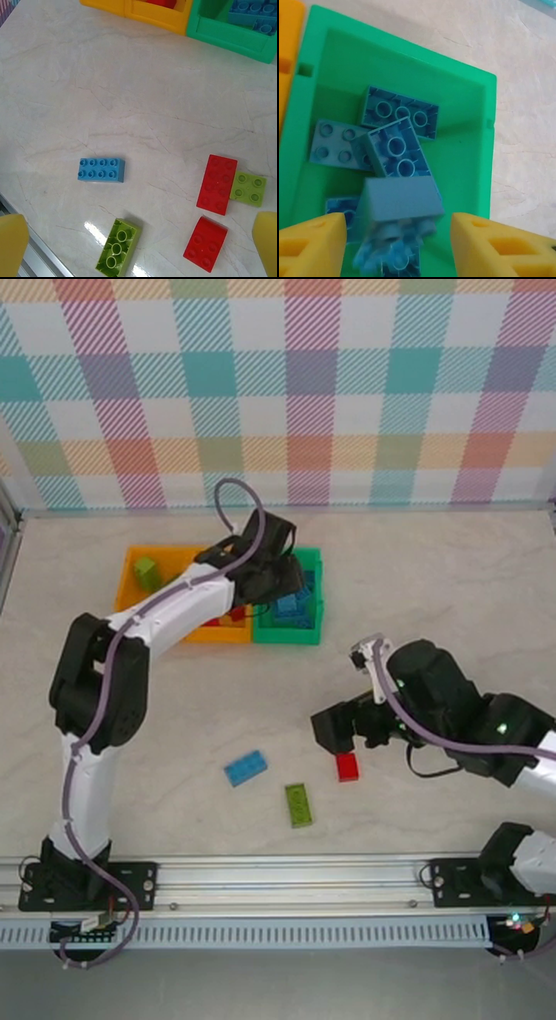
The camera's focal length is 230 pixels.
Q1. i need the depth for the green container at (463, 150)
[A] 10 centimeters [B] 16 centimeters
A1. [B]

Q2. i need the depth for the blue lego at (400, 201)
[A] 18 centimeters [B] 5 centimeters [C] 10 centimeters
A2. [C]

Q3. Which way should I jog the tool to line it up with the green container at (463, 150), left or right?
[A] right [B] left
A3. [A]

